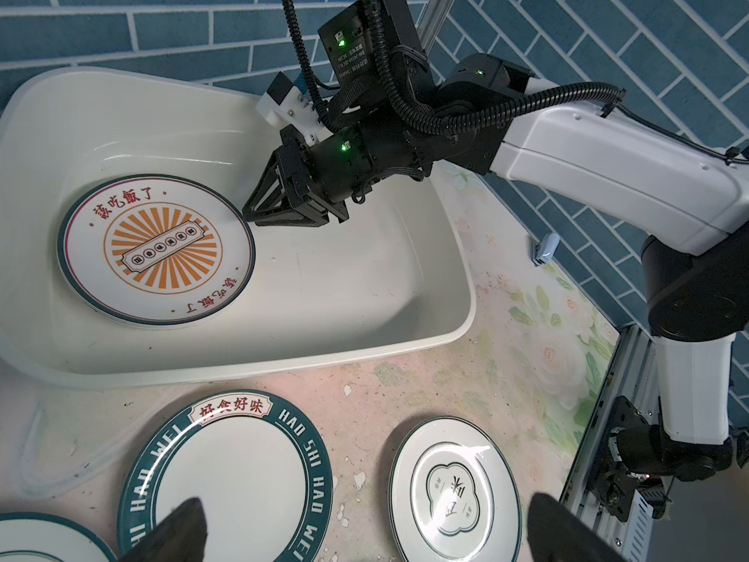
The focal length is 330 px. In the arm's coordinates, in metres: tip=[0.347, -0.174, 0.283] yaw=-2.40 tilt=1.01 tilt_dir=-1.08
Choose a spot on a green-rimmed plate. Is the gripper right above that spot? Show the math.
Green-rimmed plate: at (239, 452)
Spot straight below the gripper: (256, 513)
Error right in the picture ≈ -0.024 m
Error up in the picture ≈ 0.049 m
Picture right, in the arm's axes = (cos(yaw), sin(yaw)) = (cos(-2.40), sin(-2.40)) = (-0.737, -0.675)
Picture up, in the arm's axes = (-sin(yaw), cos(yaw)) = (0.675, -0.737)
Move = error right × picture right + error up × picture up = -0.024 × (-0.737, -0.675) + 0.049 × (0.675, -0.737) = (0.051, -0.020) m
New position = tip + move = (0.347, -0.174) + (0.051, -0.020) = (0.398, -0.194) m
Length of the move = √(0.051² + (-0.020)²) = 0.055 m
Lined up (within 0.02 m)? 0.055 ≥ 0.02, so no
